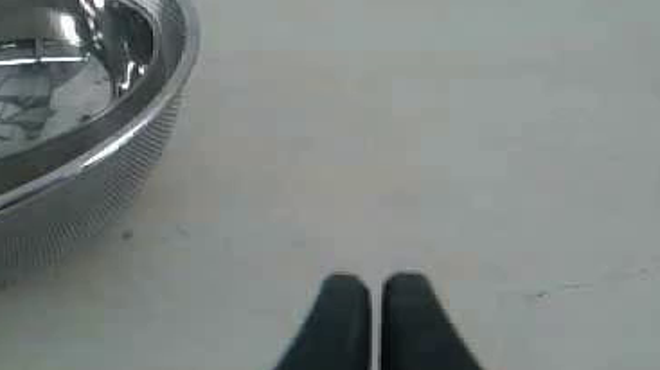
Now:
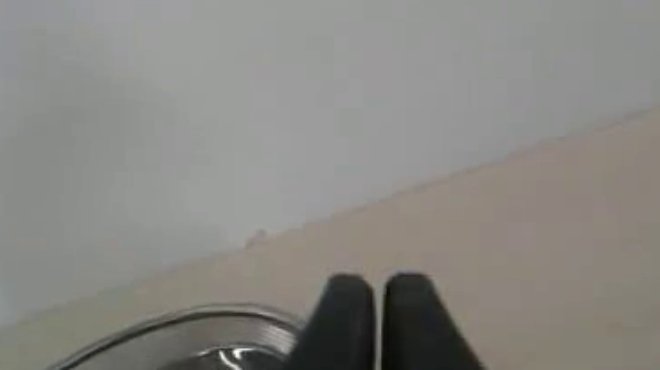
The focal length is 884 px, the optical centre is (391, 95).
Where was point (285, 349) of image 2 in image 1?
[152, 13]
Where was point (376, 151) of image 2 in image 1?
out of view
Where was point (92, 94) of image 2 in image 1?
out of view
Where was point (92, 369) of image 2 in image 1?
out of view
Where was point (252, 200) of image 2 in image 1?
out of view
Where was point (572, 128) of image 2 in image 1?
out of view
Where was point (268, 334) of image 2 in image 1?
out of view
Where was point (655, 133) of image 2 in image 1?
out of view
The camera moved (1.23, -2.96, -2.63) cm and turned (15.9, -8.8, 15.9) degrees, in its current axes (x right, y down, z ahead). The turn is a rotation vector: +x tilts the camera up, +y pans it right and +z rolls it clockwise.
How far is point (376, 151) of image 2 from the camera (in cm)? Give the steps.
Same point in image 1: out of view, so can't triangulate
Depth: about 68.6 cm
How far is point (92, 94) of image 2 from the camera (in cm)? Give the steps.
Same point in image 1: out of view, so can't triangulate
Depth: about 65.3 cm
